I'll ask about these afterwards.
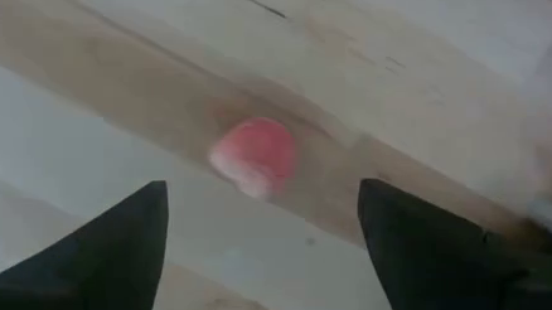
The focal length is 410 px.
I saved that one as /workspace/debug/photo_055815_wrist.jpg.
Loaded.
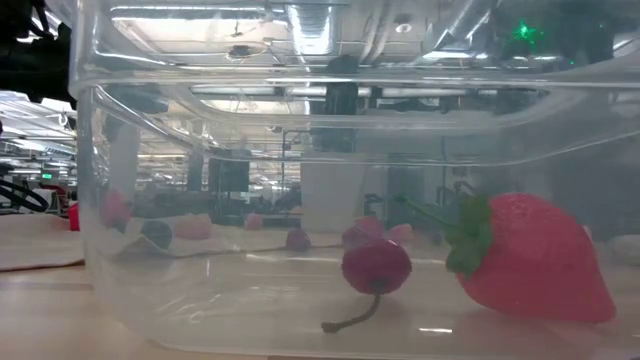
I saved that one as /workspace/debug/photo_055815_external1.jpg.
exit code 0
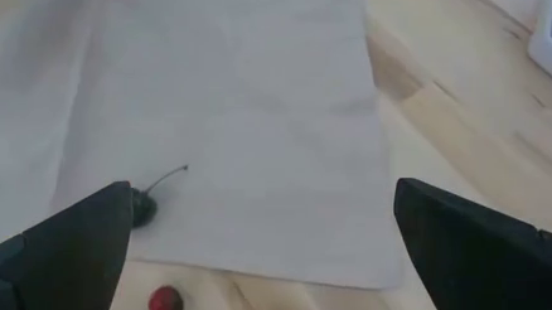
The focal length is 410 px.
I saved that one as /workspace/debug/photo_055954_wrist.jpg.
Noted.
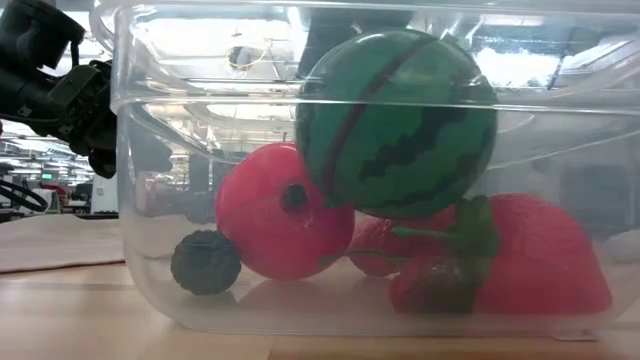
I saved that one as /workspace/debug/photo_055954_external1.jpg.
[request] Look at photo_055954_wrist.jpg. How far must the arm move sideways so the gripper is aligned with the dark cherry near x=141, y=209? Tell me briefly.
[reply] 6.5 centimeters to the left, more or less.
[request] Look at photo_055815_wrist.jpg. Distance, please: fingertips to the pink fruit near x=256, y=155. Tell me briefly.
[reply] My estimate: 4.3 centimeters.
